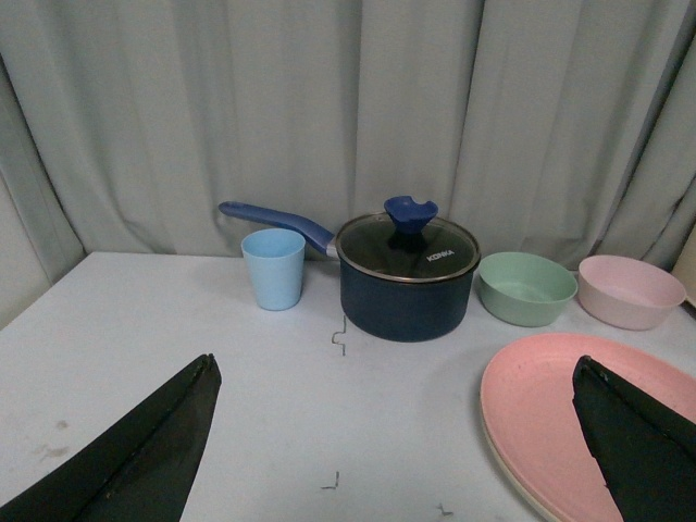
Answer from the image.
Q1. Measured horizontally, which is nearer the left border of the photo: the saucepan or the blue cup?
A1. The blue cup.

Q2. Turned a quarter turn clockwise, would the blue cup sit above the saucepan in the picture?
A2. Yes.

